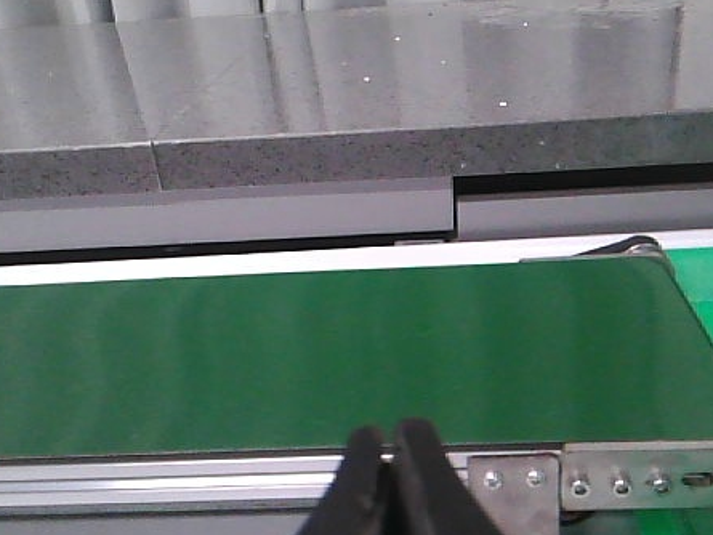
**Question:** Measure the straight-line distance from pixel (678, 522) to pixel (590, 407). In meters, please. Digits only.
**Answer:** 0.057

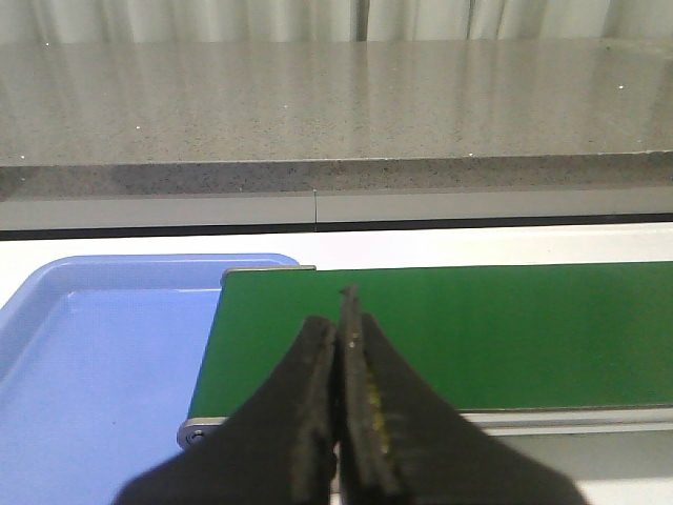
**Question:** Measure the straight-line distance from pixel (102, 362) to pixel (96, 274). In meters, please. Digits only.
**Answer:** 0.109

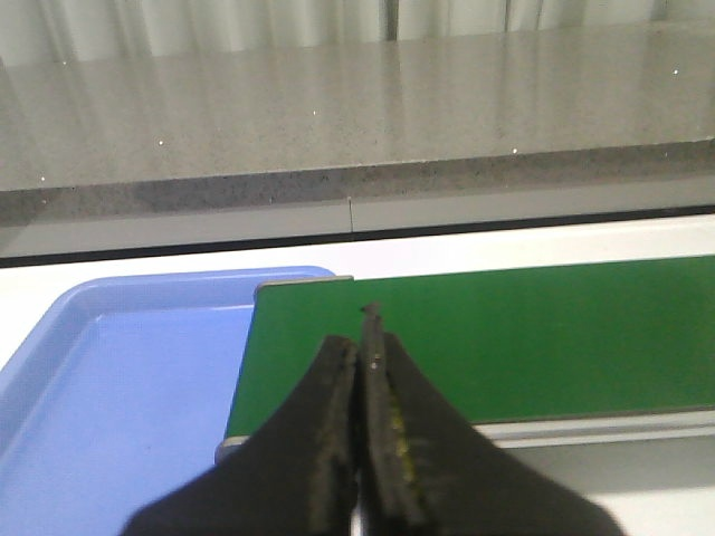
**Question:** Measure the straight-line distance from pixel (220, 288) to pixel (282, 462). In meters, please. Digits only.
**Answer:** 0.466

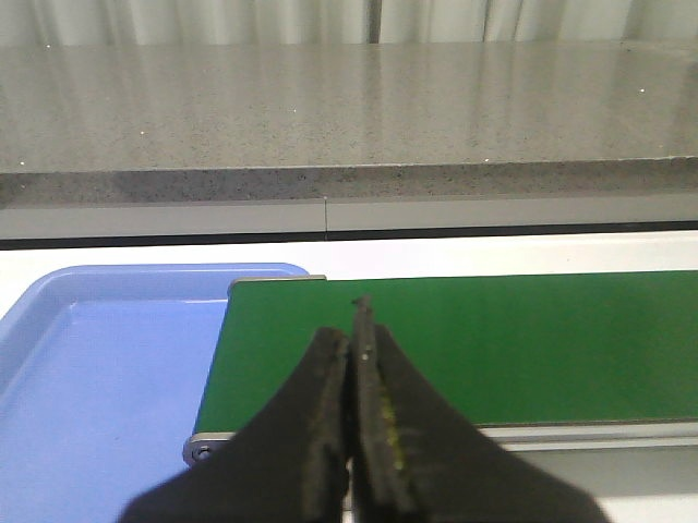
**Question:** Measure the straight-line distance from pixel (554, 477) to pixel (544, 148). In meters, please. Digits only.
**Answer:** 0.584

